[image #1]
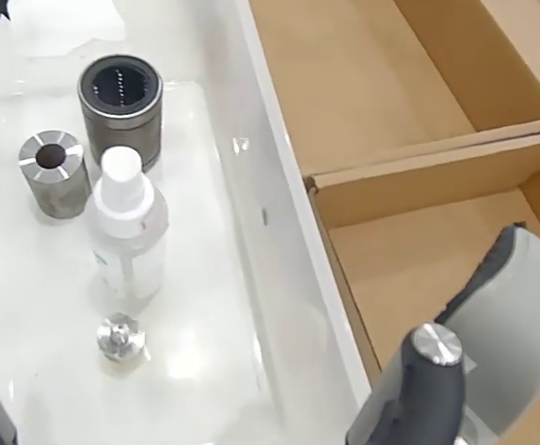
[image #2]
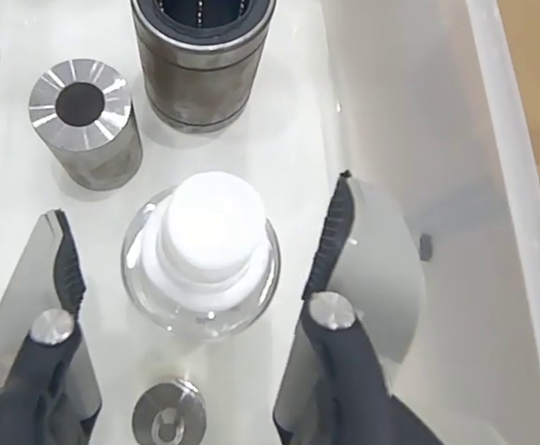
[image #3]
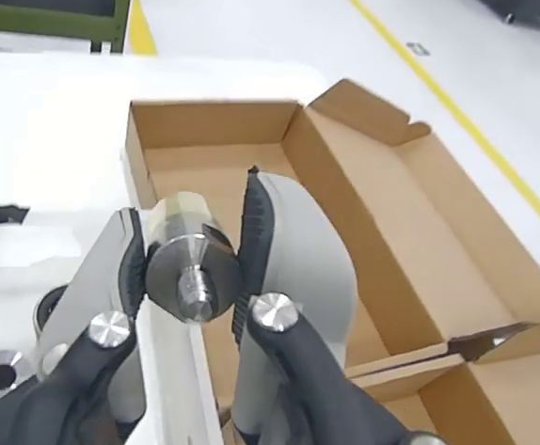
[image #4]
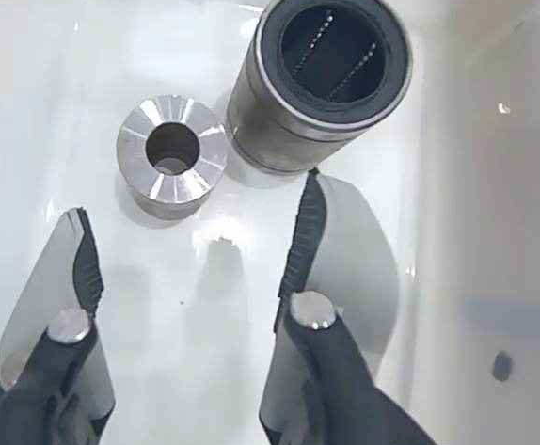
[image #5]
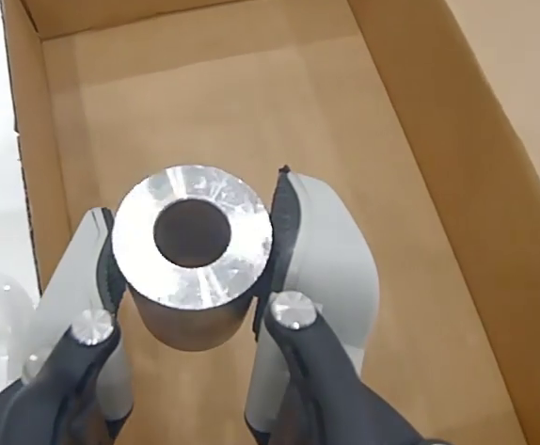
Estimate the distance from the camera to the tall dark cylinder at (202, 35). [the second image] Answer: approximately 147 mm
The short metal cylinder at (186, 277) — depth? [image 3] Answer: approximately 108 mm
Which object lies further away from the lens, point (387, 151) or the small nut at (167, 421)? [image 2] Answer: point (387, 151)
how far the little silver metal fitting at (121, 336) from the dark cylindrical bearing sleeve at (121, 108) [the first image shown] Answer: approximately 130 mm
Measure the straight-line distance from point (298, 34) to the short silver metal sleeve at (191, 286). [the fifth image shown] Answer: approximately 227 mm
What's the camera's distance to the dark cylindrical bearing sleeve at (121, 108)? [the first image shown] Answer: approximately 254 mm
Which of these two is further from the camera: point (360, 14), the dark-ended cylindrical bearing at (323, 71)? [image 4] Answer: the dark-ended cylindrical bearing at (323, 71)
